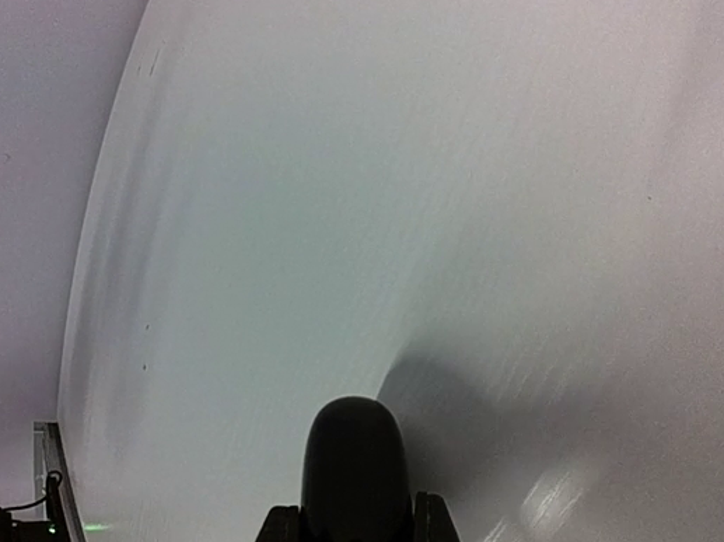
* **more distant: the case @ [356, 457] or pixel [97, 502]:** pixel [97, 502]
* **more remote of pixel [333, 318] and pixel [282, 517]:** pixel [333, 318]
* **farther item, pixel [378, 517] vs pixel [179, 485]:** pixel [179, 485]
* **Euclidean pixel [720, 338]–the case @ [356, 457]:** 2.9 in
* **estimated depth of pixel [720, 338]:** 2.8 in
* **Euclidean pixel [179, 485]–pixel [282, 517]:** 7.2 in
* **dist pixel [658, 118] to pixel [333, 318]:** 4.3 in
